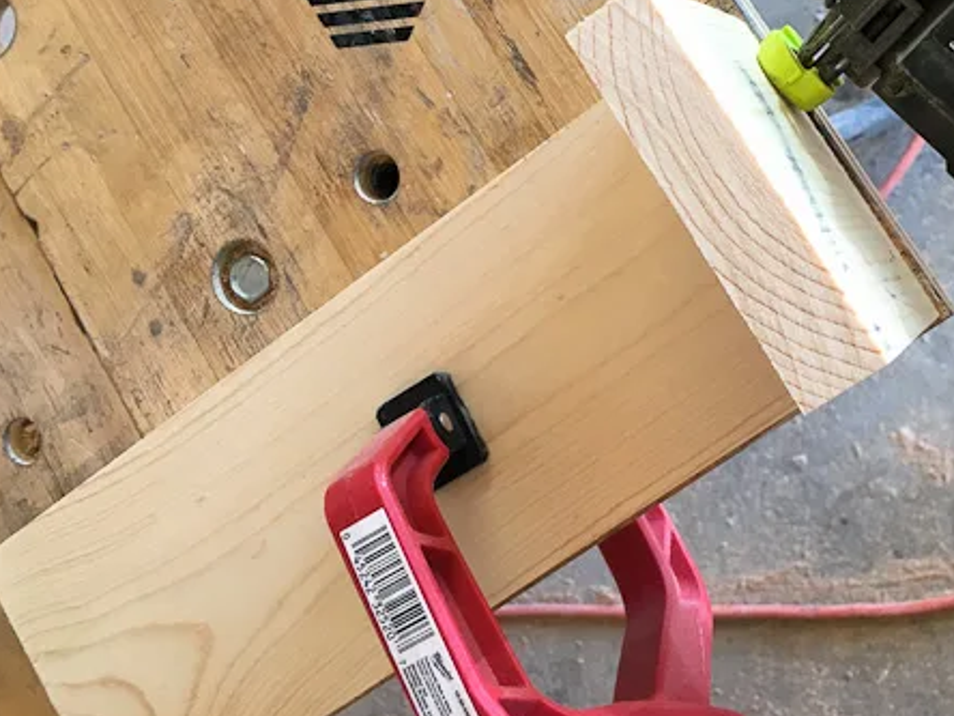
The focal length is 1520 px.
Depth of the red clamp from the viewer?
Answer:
34.5 cm.
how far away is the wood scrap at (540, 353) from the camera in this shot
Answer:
36.0 cm.
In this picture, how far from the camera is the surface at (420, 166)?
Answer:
40.2 cm.
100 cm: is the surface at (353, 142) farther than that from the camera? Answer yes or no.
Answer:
No.
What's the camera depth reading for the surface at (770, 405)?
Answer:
34.1 cm.
